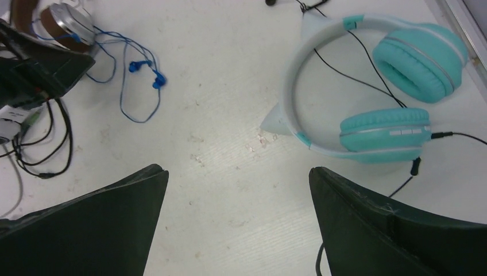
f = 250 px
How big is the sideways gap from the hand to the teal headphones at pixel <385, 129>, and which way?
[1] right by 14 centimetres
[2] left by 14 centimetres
1

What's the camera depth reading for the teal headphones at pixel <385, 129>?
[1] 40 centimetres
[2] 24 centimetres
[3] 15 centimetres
2

